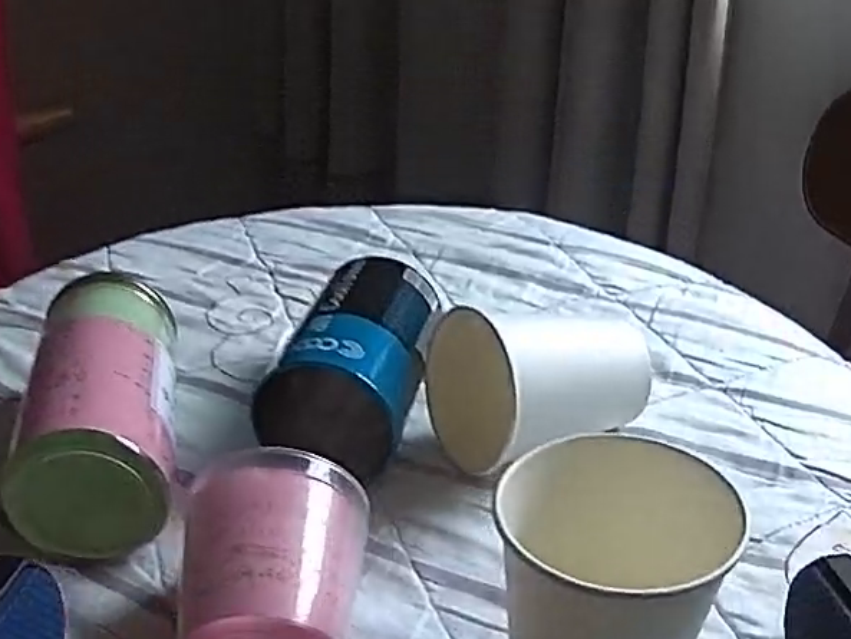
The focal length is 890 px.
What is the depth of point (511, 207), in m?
1.17
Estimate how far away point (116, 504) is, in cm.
31.7
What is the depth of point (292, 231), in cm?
60.9
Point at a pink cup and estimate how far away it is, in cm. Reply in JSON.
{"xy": [274, 527], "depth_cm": 27.3}
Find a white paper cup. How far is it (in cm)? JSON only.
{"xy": [624, 533], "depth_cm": 27.1}
